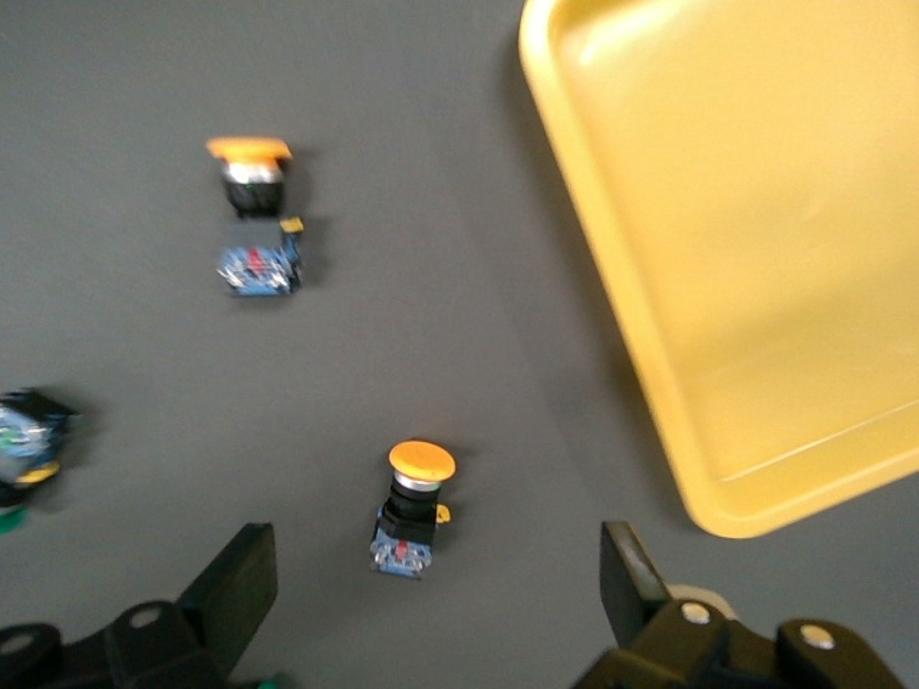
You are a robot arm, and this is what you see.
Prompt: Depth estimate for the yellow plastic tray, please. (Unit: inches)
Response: The yellow plastic tray lies at roughly 12.3 inches from the camera.

